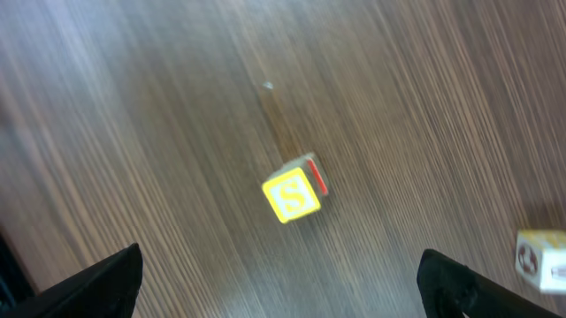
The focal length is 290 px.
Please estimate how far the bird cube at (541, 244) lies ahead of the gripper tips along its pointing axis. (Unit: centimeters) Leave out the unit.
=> 8.6
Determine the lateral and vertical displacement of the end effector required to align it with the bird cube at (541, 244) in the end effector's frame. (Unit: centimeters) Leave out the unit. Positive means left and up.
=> [-18.3, -6.7]
